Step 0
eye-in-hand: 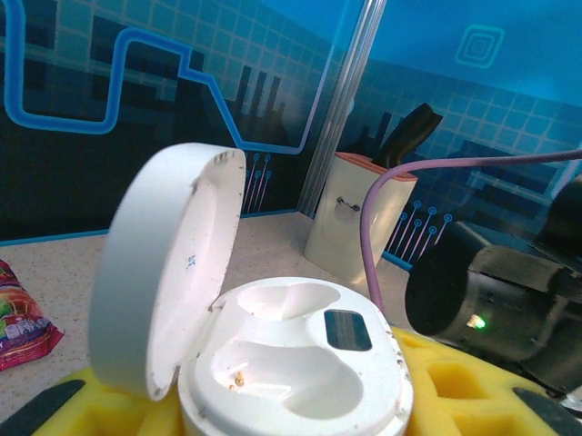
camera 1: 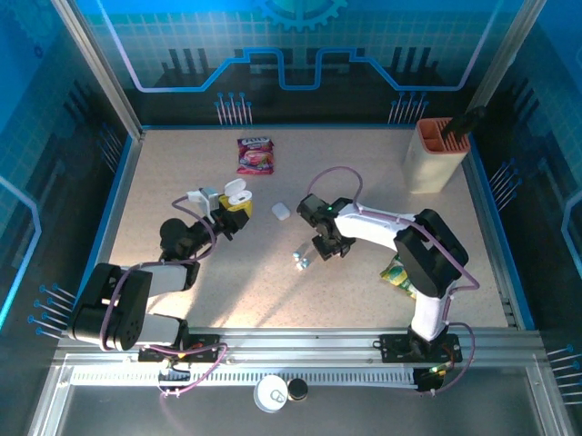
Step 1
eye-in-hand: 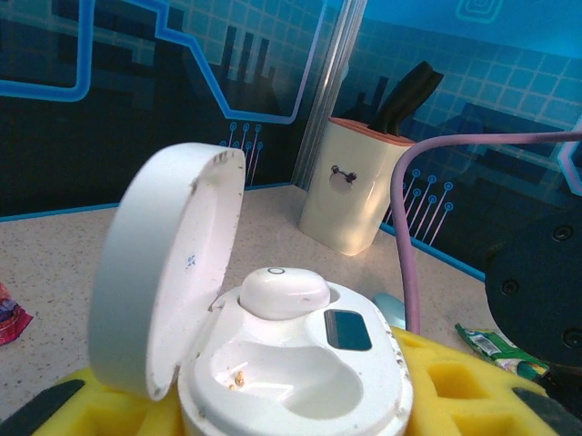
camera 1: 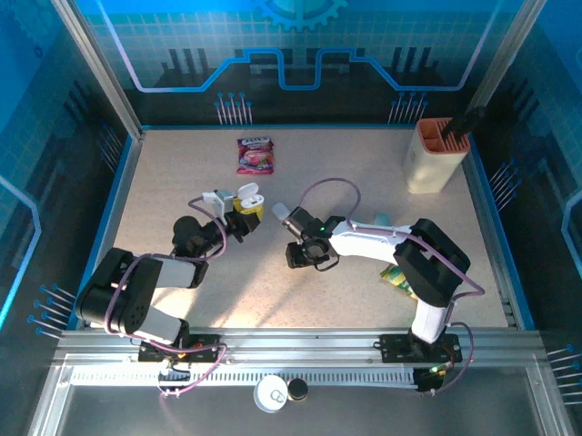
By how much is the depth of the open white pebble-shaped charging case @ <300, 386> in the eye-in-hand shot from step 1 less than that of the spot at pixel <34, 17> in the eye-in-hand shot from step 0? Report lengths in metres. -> 0.340
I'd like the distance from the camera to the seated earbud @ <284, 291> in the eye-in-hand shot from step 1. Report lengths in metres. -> 0.075
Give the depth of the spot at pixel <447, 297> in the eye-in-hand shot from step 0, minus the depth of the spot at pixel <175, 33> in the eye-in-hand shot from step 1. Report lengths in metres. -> -0.333
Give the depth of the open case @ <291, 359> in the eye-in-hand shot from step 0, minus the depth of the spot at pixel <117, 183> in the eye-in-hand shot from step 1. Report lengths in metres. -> -0.503
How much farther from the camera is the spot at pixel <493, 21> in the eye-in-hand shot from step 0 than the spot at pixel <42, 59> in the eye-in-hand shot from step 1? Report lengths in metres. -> 0.271
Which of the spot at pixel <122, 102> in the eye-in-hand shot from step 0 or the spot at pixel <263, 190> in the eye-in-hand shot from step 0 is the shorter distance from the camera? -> spot at pixel <122, 102> in the eye-in-hand shot from step 0
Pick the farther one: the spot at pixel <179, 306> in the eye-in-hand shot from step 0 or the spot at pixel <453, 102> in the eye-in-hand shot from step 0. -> spot at pixel <453, 102> in the eye-in-hand shot from step 0
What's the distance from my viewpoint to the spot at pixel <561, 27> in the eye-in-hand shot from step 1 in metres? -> 0.596
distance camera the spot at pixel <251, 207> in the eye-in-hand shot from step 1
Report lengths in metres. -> 0.678
